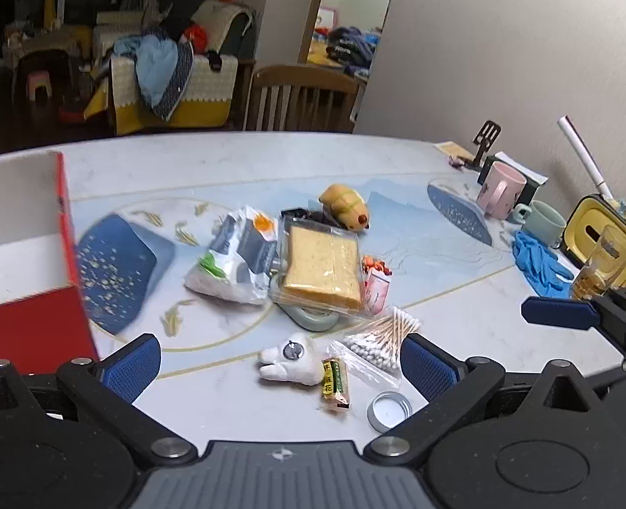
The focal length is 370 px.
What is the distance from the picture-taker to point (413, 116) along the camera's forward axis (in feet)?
3.71

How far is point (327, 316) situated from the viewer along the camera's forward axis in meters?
0.37

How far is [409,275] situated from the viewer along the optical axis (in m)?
0.48

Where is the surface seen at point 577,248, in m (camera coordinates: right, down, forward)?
(0.556, -0.011, 0.640)

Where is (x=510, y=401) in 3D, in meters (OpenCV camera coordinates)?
(0.051, 0.037, 0.082)

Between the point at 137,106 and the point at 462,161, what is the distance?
5.283 feet

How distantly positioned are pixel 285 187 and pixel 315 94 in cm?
93.1

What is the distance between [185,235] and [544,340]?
502 millimetres

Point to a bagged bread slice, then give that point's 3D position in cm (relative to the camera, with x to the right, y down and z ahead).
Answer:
[323, 269], at (1.1, 1.5, 38.5)

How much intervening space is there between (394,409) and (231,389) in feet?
0.48

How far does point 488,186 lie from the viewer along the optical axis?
69.5cm

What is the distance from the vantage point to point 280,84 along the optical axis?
1241mm

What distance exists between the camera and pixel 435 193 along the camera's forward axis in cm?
70.5

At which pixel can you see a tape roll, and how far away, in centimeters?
[310,318], 36.8 centimeters

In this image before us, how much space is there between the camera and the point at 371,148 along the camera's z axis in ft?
2.62

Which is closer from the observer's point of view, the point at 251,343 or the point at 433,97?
the point at 251,343

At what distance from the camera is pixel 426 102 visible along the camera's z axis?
1080 mm

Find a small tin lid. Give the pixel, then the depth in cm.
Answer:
(390, 410), 31.8 cm

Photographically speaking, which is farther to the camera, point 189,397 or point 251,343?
point 251,343

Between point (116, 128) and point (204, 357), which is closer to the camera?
point (204, 357)

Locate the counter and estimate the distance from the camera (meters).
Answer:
(235,154), 0.626 meters
